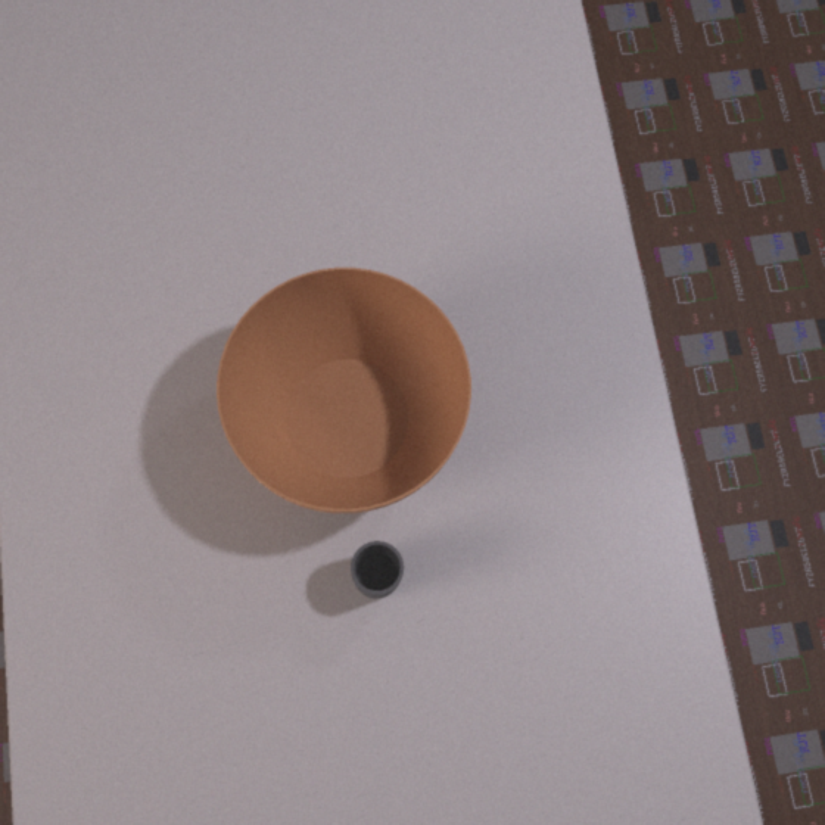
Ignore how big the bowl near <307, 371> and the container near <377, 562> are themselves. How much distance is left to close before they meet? about 1 inch
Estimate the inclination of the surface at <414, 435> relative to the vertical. about 41°
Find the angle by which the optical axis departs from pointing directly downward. about 15°
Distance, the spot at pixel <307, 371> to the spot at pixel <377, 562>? about 6 inches
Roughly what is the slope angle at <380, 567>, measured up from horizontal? about 0°
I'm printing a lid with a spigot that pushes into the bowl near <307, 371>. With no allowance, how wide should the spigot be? about 7 inches
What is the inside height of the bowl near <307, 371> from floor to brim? about 3 inches
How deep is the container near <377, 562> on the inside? about 2 inches
